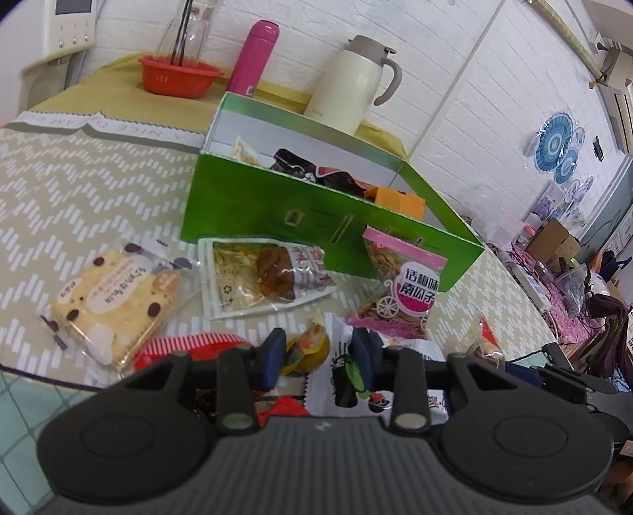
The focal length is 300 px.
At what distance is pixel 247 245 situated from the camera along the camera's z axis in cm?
19.6

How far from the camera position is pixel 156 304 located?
5.07 inches

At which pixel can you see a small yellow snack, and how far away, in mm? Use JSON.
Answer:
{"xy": [311, 351], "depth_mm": 141}

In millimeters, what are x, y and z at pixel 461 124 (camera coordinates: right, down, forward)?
(439, -453, 813)

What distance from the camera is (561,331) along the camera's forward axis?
72.5 cm

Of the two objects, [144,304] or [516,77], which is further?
[516,77]

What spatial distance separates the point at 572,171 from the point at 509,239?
28.88 inches

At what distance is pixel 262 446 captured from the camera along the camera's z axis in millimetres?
51

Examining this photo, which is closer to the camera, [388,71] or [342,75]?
[342,75]

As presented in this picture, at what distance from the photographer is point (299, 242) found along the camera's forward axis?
0.217 meters

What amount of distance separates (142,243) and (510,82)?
1116 mm

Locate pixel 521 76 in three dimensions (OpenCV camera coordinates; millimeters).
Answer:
(689, -658, 709)

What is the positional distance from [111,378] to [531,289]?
1010 mm

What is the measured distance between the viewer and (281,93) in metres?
0.625

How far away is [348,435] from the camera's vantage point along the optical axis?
0.181 feet

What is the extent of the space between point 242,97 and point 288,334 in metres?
0.288

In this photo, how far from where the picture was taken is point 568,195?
1.243 metres

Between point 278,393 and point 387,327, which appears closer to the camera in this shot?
point 278,393
